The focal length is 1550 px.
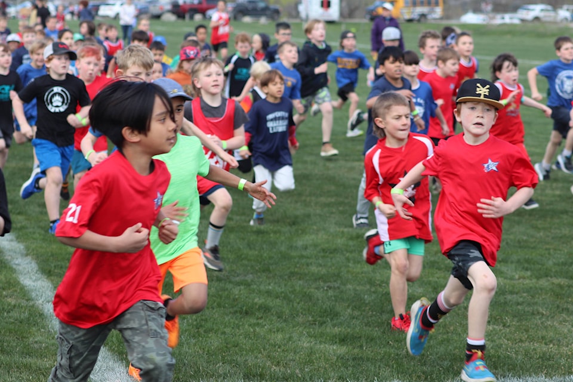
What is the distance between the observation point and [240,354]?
10.4 m

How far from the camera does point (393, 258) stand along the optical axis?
1170 cm

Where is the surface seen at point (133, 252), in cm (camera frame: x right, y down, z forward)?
(-70, 28, 709)

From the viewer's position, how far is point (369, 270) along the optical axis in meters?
14.8

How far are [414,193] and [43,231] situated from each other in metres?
6.21

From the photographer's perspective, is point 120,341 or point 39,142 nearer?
point 120,341

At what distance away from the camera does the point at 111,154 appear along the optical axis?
7.38 meters

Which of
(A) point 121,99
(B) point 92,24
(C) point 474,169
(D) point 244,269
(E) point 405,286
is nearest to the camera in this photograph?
(A) point 121,99

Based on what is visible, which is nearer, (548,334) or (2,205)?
(2,205)

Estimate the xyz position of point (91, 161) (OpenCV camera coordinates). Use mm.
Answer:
(-1410, -213, 11164)

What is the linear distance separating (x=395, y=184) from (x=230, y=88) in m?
15.7

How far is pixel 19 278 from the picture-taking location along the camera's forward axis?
13.5 meters

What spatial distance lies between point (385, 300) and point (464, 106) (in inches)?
139

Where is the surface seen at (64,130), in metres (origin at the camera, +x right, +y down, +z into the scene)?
(-2.37, -0.65, 16.55)

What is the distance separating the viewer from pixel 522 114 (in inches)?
1513

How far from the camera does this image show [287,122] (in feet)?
58.3

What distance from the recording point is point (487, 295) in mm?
9141

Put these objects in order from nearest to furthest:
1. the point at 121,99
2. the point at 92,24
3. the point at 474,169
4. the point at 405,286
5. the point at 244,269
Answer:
the point at 121,99, the point at 474,169, the point at 405,286, the point at 244,269, the point at 92,24

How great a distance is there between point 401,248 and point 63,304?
481 centimetres

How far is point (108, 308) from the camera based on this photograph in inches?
283

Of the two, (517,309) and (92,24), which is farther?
(92,24)

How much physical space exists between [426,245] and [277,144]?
6.83 feet

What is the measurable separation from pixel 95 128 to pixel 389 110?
4.88m
